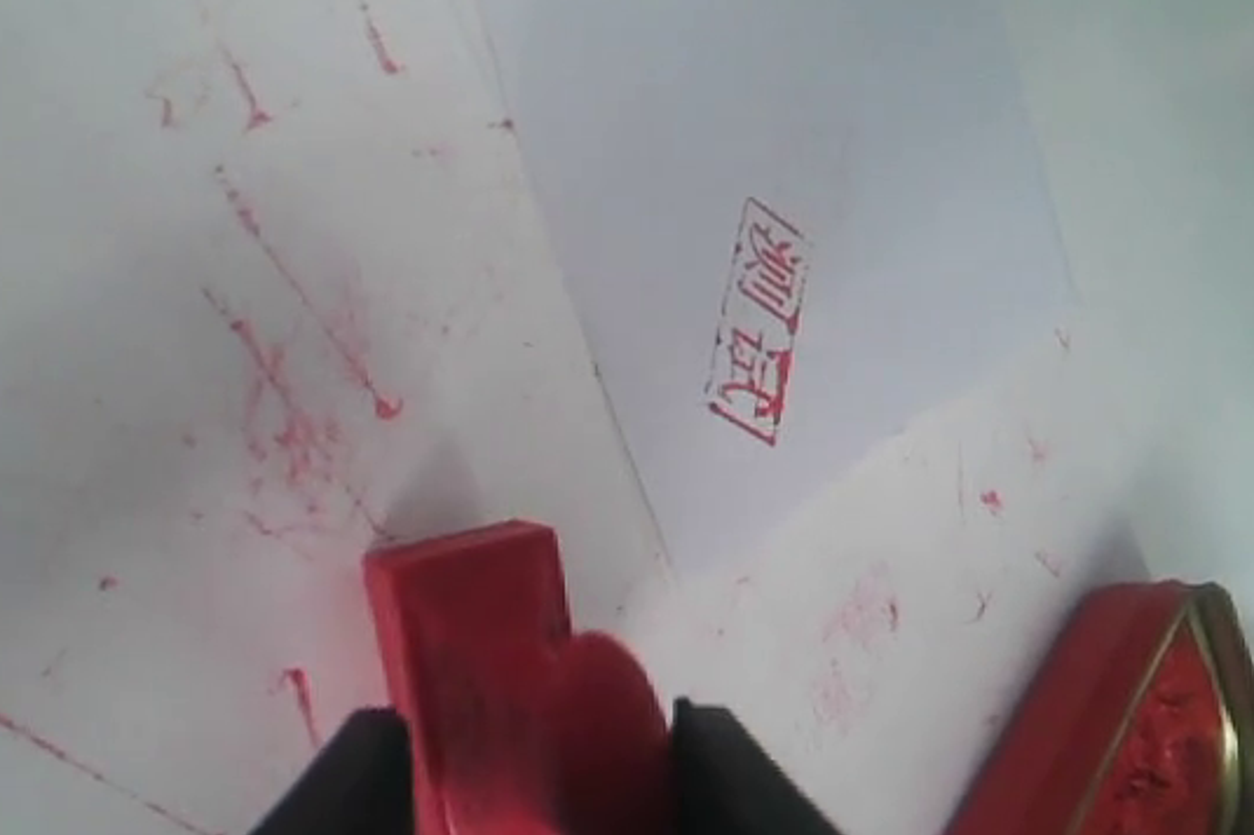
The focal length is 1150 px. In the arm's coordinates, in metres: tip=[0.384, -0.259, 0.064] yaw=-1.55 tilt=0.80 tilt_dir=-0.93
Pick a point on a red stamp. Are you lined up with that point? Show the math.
Red stamp: at (744, 388)
Spot straight below the gripper: (538, 789)
Gap right in the image ≈ 0.078 m
Gap up in the image ≈ 0.054 m
Image right, in the arm's axes = (cos(yaw), sin(yaw)) = (cos(-1.55), sin(-1.55)) = (0.021, -1.000)
Image up, in the arm's axes = (-sin(yaw), cos(yaw)) = (1.000, 0.021)
Move = gap right · image right + gap up · image up = 0.078 · (0.021, -1.000) + 0.054 · (1.000, 0.021) = (0.056, -0.077) m
Goal = tip + move = (0.384, -0.259) + (0.056, -0.077) = (0.440, -0.336) m
Length of the move = √(0.056² + (-0.077)²) = 0.095 m
Lined up (within 0.02 m)? 0.095 ≥ 0.02, so no
